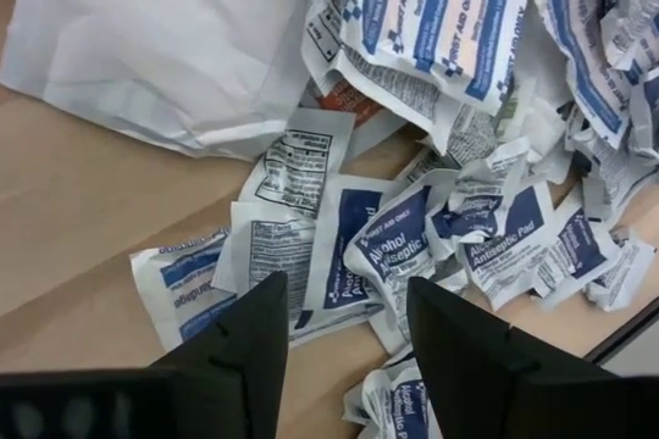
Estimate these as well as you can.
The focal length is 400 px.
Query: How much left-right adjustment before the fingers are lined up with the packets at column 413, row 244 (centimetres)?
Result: 2 centimetres to the right.
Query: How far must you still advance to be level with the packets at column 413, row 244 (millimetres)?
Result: 29 millimetres.
